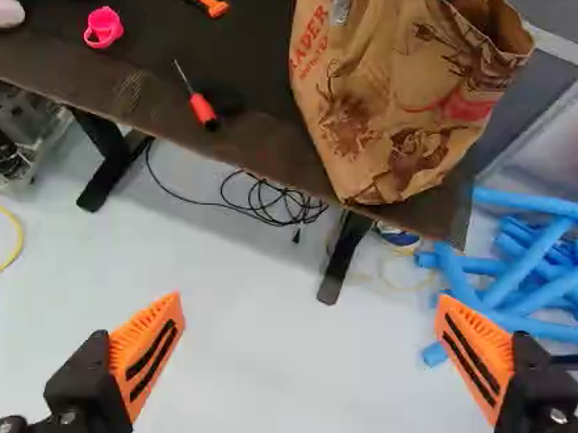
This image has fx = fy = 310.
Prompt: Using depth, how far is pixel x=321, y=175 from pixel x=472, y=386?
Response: 0.404m

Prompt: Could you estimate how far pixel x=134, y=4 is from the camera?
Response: 0.653m

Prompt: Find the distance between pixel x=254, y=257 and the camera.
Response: 1.117m

